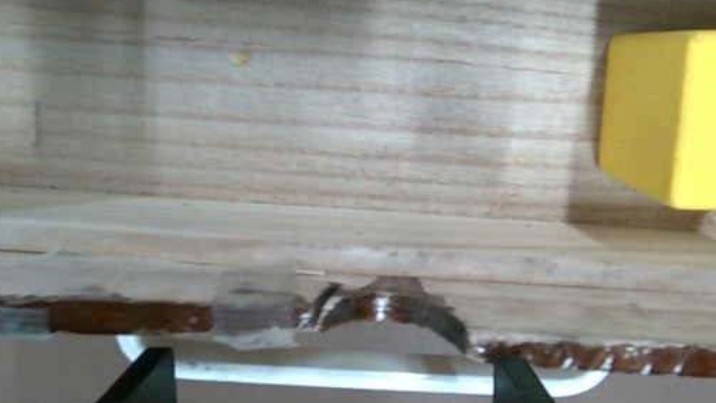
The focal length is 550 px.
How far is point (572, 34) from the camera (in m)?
0.192
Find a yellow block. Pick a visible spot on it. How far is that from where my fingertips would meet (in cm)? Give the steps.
Where the fingertips would meet: pixel (334, 385), depth: about 16.4 cm
Yellow block: pixel (709, 128), depth: about 14.8 cm
Ahead = object depth - fingertip depth = 14.8 - 16.4 = -1.6 cm
Right of the fingertips: about 10.3 cm
Down from the fingertips: about -7.6 cm
Distance = sqrt(ahead^2 + right^2 + down^2) = sqrt((-1.6)^2 + 10.3^2 + (-7.6)^2) = 12.9 cm
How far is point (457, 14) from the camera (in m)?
0.190
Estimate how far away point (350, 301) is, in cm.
15.0
